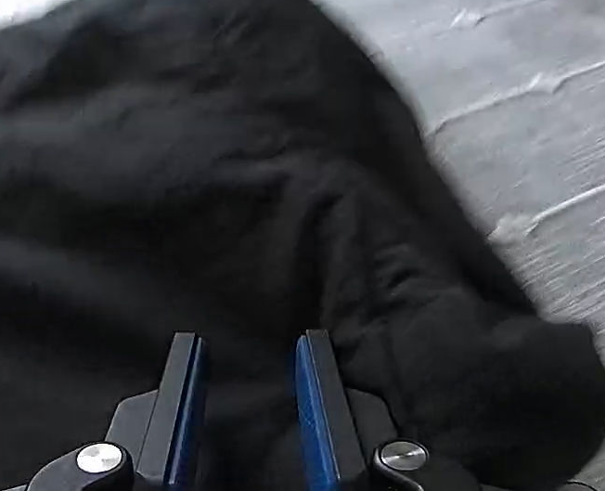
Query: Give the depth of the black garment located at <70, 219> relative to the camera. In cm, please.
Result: 16.2
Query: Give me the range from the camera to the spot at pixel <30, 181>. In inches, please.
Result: 6.6
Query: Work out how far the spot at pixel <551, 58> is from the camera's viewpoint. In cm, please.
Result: 26.3
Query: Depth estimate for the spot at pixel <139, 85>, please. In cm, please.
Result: 18.9
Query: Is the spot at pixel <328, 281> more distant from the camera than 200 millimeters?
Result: No.
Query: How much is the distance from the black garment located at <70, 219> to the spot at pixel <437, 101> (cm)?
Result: 17.4
